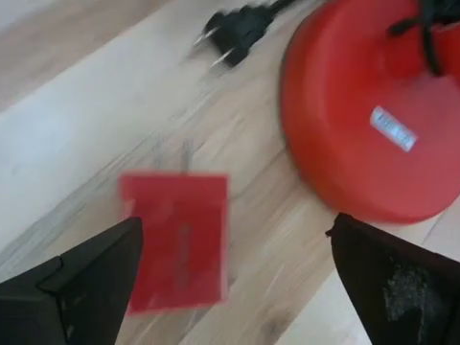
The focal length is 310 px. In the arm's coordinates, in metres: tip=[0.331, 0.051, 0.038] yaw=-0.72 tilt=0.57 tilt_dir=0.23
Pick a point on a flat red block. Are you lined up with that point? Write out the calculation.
Flat red block: at (175, 239)
Going straight down, the gripper lands at: (201, 224)
Offset right in the picture ~ -0.013 m
Offset up in the picture ~ -0.006 m
Picture right, in the arm's axes = (cos(yaw), sin(yaw)) = (cos(-0.72), sin(-0.72)) = (0.752, -0.659)
Picture up, in the arm's axes = (-sin(yaw), cos(yaw)) = (0.659, 0.752)
Move = offset right * picture right + offset up * picture up = -0.013 * (0.752, -0.659) + (-0.006) * (0.659, 0.752) = (-0.014, 0.004) m
Target = tip + move = (0.331, 0.051) + (-0.014, 0.004) = (0.317, 0.055) m
Distance to move = sqrt((-0.014)**2 + 0.004**2) = 0.015 m
Lined up (within 0.02 m)? 0.015 < 0.02, so yes
